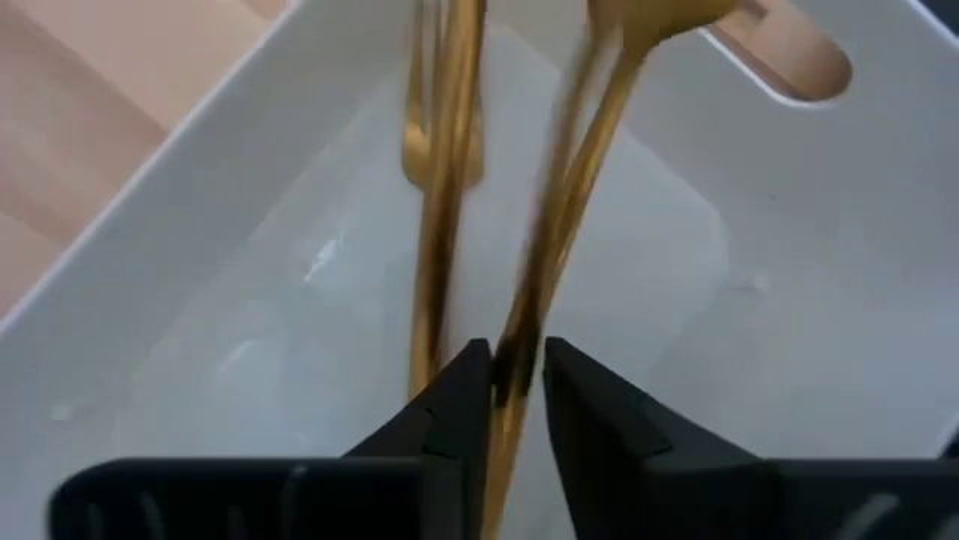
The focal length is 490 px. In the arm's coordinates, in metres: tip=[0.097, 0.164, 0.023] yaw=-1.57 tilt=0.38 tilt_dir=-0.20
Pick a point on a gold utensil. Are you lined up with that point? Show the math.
Gold utensil: pixel (444, 143)
Going straight down, the gripper lands at: (520, 352)
Gap right in the picture: about -0.017 m
Gap up in the picture: about 0.058 m
Picture right, in the arm's axes = (cos(yaw), sin(yaw)) = (cos(-1.57), sin(-1.57)) = (0.001, -1.000)
Picture up, in the arm's axes = (-sin(yaw), cos(yaw)) = (1.000, 0.001)
Move = gap right * picture right + gap up * picture up = -0.017 * (0.001, -1.000) + 0.058 * (1.000, 0.001) = (0.058, 0.017) m
New position = tip + move = (0.097, 0.164) + (0.058, 0.017) = (0.155, 0.181) m
Distance to move = sqrt(0.058^2 + 0.017^2) = 0.060 m
Lined up (within 0.02 m)? 0.060 >= 0.02, so no
